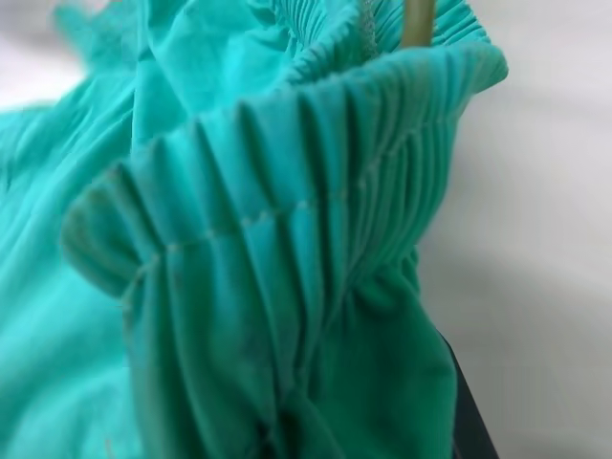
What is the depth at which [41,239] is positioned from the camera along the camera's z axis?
0.489 ft

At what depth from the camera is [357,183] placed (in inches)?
2.99

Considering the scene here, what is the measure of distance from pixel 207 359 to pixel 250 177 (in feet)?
0.10

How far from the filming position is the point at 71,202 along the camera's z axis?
15.2 cm

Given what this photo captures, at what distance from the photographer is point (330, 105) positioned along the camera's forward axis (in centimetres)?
7.1

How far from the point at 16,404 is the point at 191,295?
113 millimetres

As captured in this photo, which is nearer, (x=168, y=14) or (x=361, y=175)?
(x=361, y=175)

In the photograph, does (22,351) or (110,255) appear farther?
(22,351)

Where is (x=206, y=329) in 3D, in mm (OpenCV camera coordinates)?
(-16, 17, 62)

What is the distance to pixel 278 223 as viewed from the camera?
69 mm

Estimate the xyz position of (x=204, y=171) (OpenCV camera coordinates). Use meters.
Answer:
(-0.017, -0.010, 0.068)

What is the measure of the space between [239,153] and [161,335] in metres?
0.03

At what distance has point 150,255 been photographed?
6.7 cm

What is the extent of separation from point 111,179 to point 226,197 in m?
0.02

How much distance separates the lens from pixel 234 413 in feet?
0.20

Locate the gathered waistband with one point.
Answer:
(288, 240)

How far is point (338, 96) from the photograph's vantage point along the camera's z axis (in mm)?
72

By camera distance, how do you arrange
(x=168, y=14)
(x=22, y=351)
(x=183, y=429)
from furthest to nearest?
(x=168, y=14) > (x=22, y=351) > (x=183, y=429)
